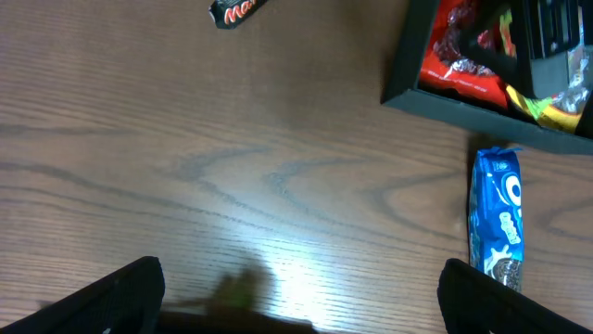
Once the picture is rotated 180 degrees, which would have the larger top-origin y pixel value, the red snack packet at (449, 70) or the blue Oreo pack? The red snack packet
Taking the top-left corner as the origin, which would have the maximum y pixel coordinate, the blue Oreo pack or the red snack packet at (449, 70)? The blue Oreo pack
